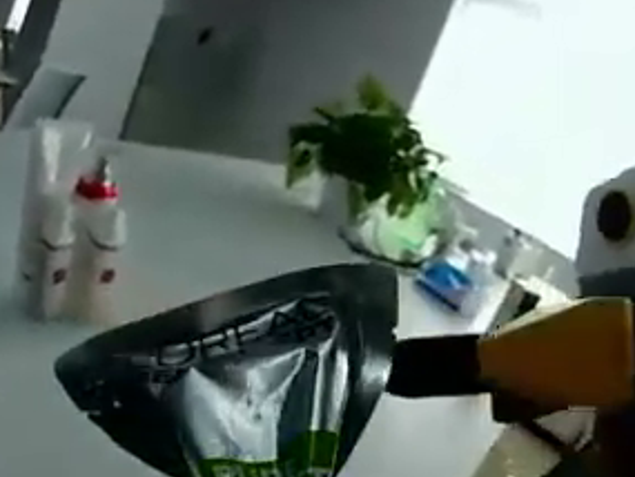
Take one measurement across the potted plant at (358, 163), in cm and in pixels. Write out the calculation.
Real span ≈ 34.1 cm
Edges: (316, 107), (398, 216)
Span in the image = √((398 − 316)² + (216 − 107)²) = 136 px
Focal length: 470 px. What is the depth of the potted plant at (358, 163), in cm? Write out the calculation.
Distance from the camera = focal length × real span ÷ span in the image = 470 × 34.1 ÷ 136 = 117.8 cm
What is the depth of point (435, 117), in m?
2.43
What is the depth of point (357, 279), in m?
0.14
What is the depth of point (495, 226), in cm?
227.0
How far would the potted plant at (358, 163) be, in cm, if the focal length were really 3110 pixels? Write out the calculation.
Distance from the camera = focal length × real span ÷ span in the image = 3110 × 34.1 ÷ 136 = 779.8 cm
